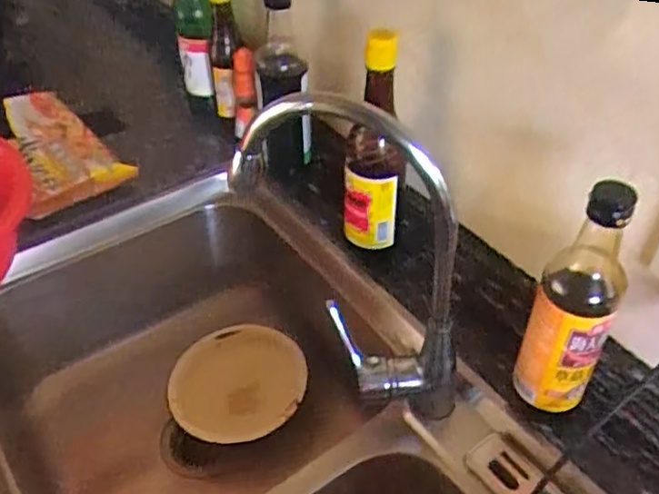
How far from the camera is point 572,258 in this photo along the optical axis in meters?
0.49

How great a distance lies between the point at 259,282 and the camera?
2.883 ft

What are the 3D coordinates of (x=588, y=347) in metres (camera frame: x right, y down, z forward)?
(0.206, 0.080, 0.502)

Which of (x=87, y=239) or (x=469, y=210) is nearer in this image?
(x=469, y=210)

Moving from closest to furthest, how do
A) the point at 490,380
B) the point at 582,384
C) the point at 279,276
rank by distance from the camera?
the point at 582,384
the point at 490,380
the point at 279,276

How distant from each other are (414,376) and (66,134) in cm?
55.2

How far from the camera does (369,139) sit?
25.82 inches

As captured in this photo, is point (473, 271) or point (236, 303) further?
point (236, 303)

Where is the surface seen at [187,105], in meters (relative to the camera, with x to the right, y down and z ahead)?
(-0.229, -0.229, 1.061)

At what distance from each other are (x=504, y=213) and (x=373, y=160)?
0.15 meters

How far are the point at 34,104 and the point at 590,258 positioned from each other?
0.69 m

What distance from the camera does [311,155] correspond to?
84.4 centimetres

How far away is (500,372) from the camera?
62.9 cm

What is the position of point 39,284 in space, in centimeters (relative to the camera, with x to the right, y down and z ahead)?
(-34.7, 4.5, 79.5)

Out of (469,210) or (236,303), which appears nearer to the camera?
(469,210)

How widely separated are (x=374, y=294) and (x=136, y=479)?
0.37 meters

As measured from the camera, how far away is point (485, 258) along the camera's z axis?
0.67 meters

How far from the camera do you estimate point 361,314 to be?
0.75 meters

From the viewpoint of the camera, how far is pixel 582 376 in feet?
1.74

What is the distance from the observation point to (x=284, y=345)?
83.9cm

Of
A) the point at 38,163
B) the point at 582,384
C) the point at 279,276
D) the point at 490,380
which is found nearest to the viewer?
the point at 582,384

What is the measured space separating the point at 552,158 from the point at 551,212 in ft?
0.17

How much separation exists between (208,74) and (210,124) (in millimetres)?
163
